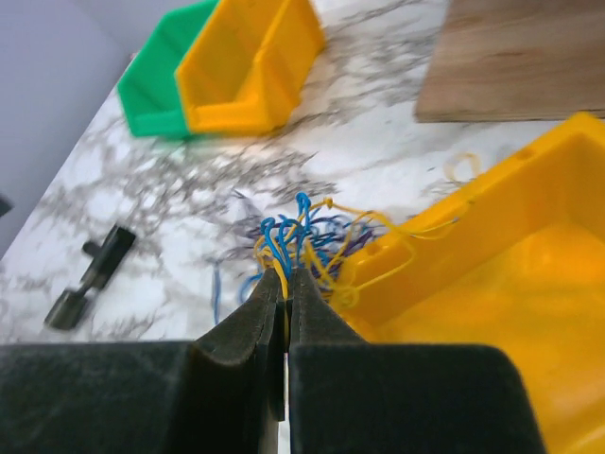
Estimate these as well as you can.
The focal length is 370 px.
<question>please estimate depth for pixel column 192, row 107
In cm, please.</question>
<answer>Around 41.8 cm</answer>
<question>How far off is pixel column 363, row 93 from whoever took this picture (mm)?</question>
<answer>Around 375 mm</answer>
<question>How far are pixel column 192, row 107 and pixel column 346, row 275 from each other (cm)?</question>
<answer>Around 30.8 cm</answer>
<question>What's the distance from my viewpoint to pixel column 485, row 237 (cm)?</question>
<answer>Around 21.6 cm</answer>
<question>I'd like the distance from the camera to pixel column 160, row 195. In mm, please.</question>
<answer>Around 453 mm</answer>
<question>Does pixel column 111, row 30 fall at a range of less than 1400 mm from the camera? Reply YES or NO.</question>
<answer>YES</answer>
